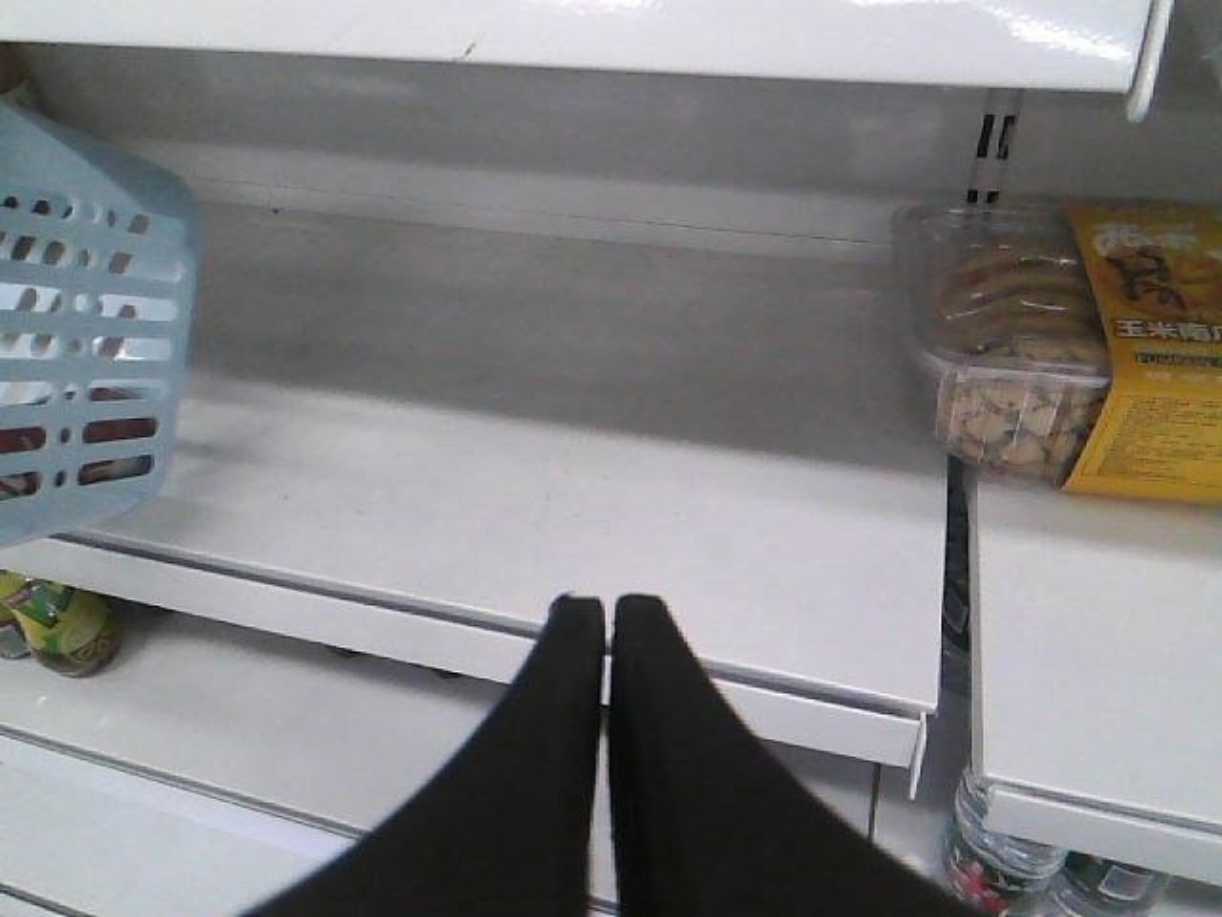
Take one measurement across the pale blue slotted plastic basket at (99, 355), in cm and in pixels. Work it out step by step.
True size ≈ 18.0 cm
Edge pixels: (99, 144), (99, 518)
Size in pixels = 518 − 144 = 374 px
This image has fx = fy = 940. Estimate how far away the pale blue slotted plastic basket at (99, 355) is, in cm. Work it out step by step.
Depth = focal length × true size / size in pixels = 940 × 18.0 / 374 = 45.2 cm
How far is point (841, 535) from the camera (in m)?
0.46
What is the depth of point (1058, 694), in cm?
39.0
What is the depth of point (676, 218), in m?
0.68
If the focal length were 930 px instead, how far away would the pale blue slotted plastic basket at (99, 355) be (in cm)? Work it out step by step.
Depth = focal length × true size / size in pixels = 930 × 18.0 / 374 = 44.8 cm
